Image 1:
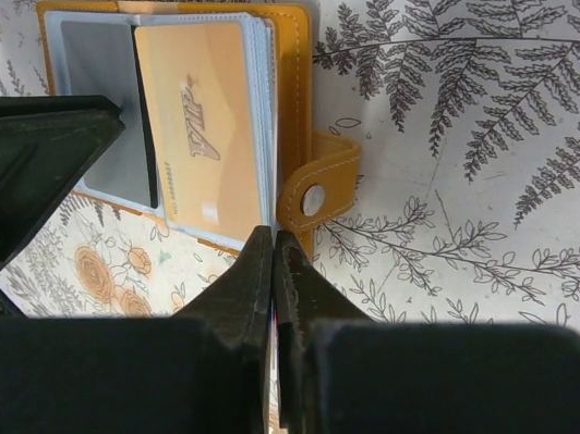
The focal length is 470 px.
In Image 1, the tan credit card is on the left.
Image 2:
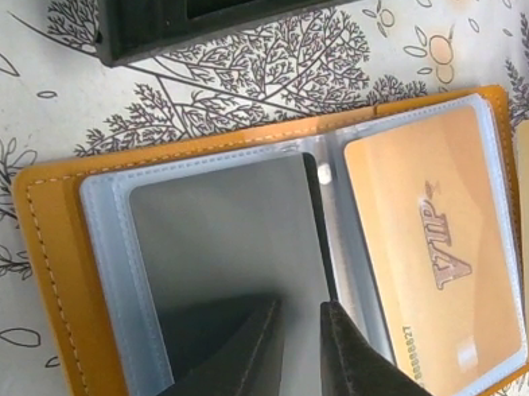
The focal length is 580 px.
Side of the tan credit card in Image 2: right.
